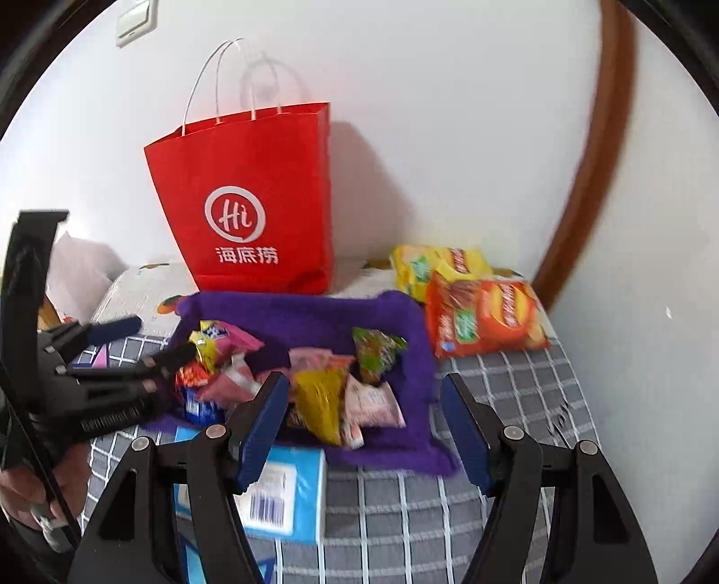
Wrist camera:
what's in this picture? Black grippers with blue pads in front of a purple tray of small snack packets, with a red paper shopping bag, two chip bags and a light blue package around it on a grey checked cloth.
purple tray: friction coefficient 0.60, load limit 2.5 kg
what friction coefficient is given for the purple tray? 0.60
How far into the scene is the red paper bag at column 252, row 201, counting from the camera, in millimeters? 291 mm.
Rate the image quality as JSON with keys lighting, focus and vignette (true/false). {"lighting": "bright", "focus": "slightly soft", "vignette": true}
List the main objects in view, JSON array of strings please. ["paper shopping bag", "purple tray", "small snack packets", "yellow chip bag", "orange-red chip bag", "light blue package with barcode", "checked cloth", "black gripper with blue pads", "second black gripper held by a hand"]
